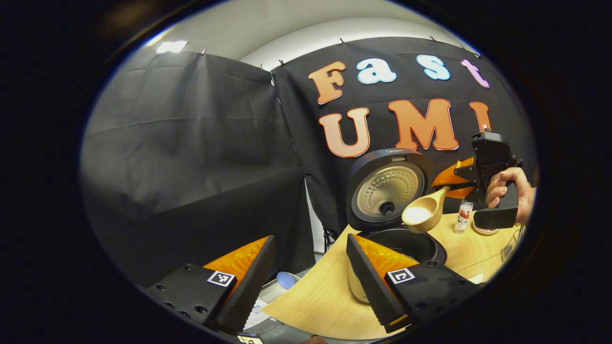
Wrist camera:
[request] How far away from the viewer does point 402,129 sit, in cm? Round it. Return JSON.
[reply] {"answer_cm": 63}
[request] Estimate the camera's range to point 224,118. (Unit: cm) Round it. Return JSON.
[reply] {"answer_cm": 63}
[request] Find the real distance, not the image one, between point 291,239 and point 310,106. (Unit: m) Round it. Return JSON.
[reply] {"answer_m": 1.06}
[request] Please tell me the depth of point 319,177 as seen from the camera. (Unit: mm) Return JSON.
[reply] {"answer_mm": 1086}
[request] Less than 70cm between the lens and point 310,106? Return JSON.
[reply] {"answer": false}
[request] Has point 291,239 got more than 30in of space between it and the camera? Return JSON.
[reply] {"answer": true}
